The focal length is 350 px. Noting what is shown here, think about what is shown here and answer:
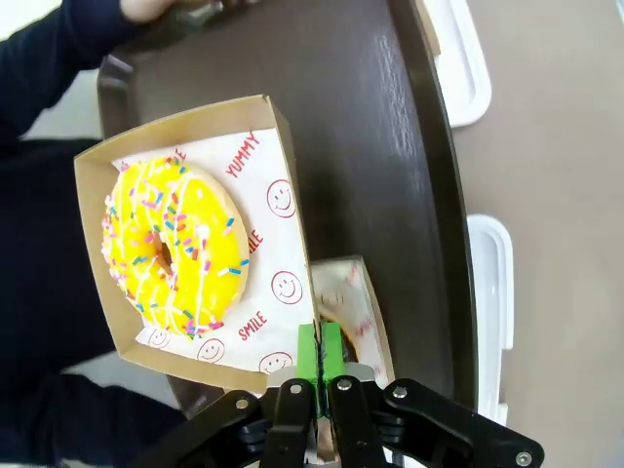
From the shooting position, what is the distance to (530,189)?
0.377 m

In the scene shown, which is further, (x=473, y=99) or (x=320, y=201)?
(x=473, y=99)

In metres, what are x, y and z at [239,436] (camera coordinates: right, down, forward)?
(-0.021, 0.057, 0.089)

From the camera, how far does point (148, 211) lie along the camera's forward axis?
155 mm

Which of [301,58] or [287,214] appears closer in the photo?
[287,214]

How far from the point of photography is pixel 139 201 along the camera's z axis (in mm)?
156

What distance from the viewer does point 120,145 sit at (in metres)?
0.171

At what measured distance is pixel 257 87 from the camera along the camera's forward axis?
25.0 cm

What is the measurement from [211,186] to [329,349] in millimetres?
85

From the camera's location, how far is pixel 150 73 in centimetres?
27.4

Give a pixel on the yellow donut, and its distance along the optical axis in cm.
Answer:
(175, 245), 15.1 cm

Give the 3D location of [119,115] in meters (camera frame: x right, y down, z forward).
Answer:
(-0.181, -0.117, 0.286)

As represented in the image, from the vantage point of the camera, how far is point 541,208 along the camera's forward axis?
0.376m

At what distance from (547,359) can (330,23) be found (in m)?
0.496

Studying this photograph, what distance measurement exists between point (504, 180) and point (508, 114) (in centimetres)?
8.3

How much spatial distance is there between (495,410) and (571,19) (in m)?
0.560

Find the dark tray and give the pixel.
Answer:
[390, 136]

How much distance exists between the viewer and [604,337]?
1.213 ft

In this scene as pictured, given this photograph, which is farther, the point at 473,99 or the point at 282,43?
the point at 473,99
